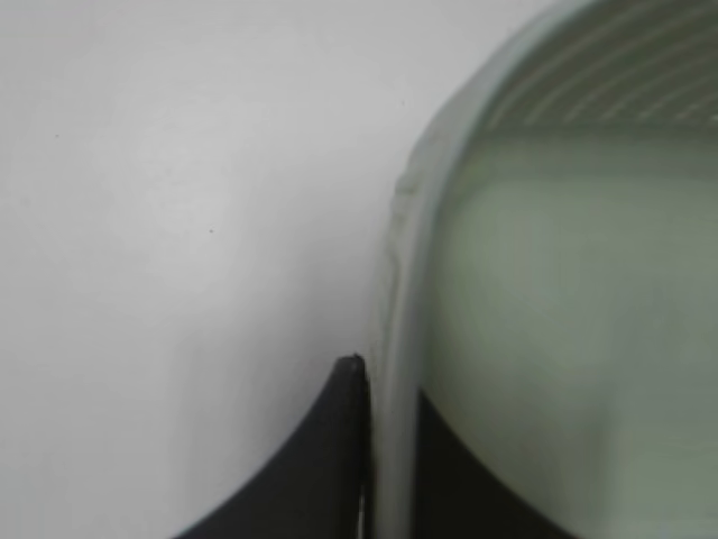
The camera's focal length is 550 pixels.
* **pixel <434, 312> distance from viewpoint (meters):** 0.191
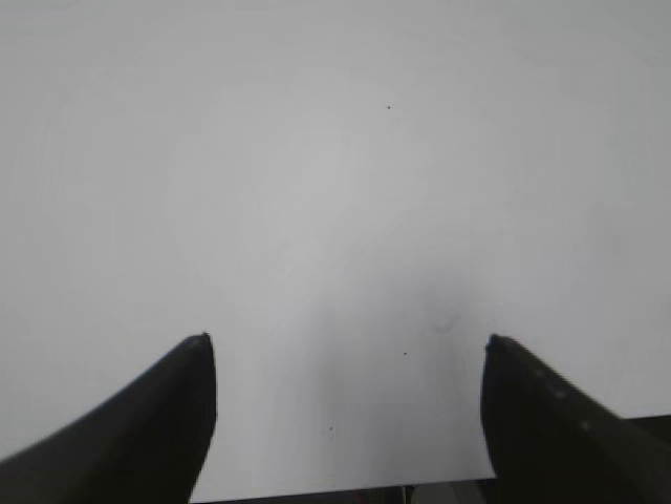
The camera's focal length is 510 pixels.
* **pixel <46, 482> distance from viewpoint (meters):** 0.065
